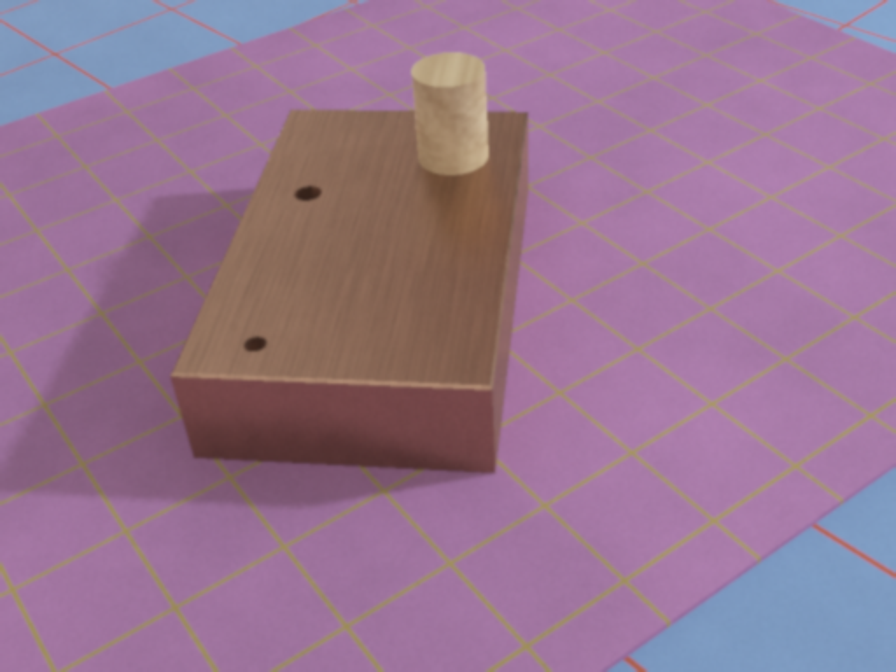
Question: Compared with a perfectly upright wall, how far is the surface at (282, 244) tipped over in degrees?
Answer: 90

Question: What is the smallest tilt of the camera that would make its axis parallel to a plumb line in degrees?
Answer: 50

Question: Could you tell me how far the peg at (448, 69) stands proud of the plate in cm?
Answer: 2.3

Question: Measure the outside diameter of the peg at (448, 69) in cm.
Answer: 1.7

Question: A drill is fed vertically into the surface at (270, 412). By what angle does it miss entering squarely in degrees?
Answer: 90

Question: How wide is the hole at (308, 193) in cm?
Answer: 0.6

